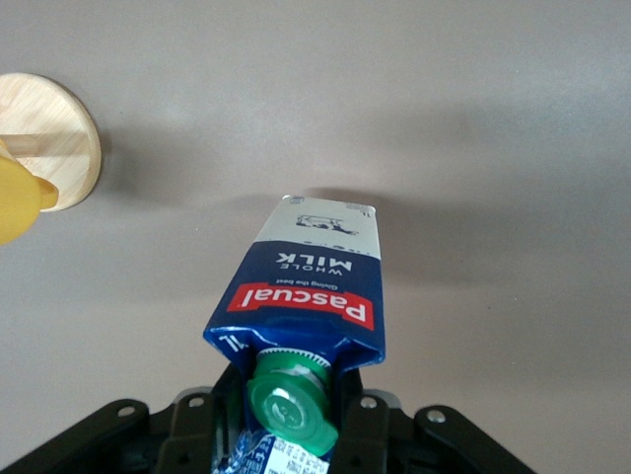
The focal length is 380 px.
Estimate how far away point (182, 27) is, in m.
0.33
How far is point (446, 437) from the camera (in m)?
0.10
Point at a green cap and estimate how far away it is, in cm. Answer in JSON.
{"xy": [288, 387], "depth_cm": 12.8}
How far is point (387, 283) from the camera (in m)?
0.39
